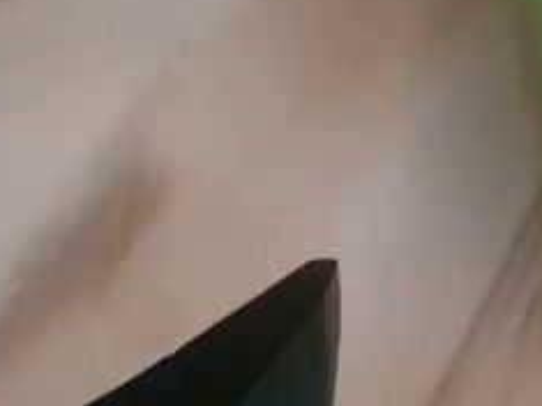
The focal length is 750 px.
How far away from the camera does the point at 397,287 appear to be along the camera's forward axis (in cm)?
15.9

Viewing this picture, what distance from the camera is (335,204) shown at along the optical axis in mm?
162

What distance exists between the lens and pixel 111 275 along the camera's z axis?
0.15m

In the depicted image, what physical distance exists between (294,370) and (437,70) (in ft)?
0.36

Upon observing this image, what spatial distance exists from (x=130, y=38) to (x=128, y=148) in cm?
2.5

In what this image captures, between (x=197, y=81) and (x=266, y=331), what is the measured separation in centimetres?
9.3

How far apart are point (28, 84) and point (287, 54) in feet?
0.17

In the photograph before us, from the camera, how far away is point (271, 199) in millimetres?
161

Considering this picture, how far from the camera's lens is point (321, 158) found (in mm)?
164

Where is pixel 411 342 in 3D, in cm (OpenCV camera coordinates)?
(3.0, 2.9, 15.7)

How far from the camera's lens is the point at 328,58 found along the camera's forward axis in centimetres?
17.0

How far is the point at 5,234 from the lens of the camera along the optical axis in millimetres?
154

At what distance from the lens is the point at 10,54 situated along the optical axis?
0.534ft

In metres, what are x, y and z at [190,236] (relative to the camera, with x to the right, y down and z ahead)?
(-0.015, 0.007, 0.158)

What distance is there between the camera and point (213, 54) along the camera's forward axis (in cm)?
16.7

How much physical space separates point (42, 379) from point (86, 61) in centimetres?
6.4

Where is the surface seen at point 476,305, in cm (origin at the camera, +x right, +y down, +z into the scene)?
(4.5, 2.3, 16.0)

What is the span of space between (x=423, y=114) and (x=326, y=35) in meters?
0.03
